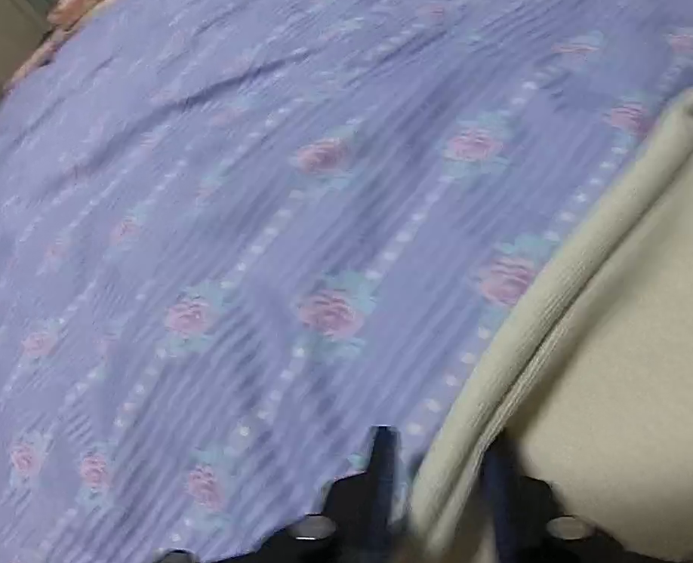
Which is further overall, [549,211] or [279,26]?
[279,26]

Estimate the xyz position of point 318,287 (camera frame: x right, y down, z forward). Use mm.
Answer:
(-10, 2, 171)

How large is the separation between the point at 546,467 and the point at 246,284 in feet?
0.426

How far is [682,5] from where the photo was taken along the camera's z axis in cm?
17.7

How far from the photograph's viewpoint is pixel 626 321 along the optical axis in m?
0.118

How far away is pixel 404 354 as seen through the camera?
0.146 metres

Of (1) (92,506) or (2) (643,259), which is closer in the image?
(2) (643,259)

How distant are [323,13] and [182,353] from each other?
23.3 centimetres

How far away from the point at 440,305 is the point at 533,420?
0.160 feet

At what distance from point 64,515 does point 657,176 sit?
0.287 m

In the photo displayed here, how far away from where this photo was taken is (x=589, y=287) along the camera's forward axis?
12.0 cm

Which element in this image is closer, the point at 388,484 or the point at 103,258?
the point at 388,484

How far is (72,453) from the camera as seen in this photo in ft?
0.615

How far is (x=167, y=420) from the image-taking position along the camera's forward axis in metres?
0.173

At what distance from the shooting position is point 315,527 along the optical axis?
0.078 metres

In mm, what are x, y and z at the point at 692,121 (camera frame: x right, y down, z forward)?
(123, -64, 129)

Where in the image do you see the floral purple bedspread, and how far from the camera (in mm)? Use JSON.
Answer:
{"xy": [254, 151], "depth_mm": 223}

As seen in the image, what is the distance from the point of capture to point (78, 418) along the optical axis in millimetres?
195
